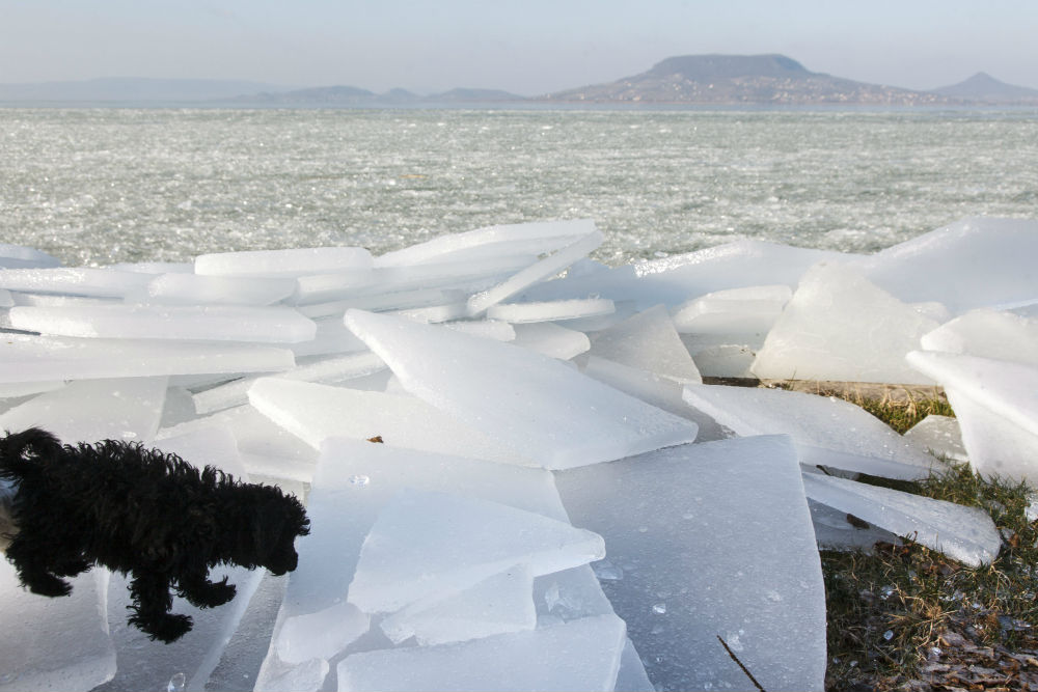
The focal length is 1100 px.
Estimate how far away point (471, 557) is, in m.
1.53
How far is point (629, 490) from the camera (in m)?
1.93
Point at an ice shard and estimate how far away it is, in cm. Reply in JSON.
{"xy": [517, 394], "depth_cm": 206.8}
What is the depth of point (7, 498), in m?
1.49
